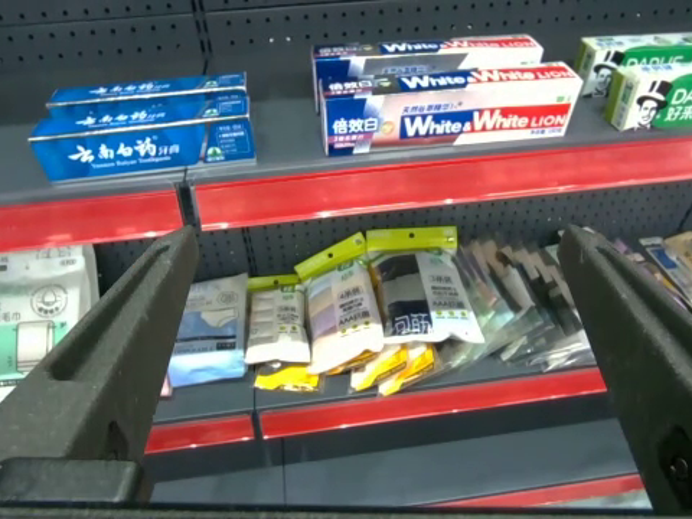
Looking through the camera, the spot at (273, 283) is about 825 mm away.
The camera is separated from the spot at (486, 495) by 927 mm.
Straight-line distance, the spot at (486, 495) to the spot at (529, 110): 784 mm.
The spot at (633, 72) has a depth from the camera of 423 mm.
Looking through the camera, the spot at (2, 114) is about 509 mm away.
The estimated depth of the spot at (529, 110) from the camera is 417 mm.
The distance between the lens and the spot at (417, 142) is 424 mm.
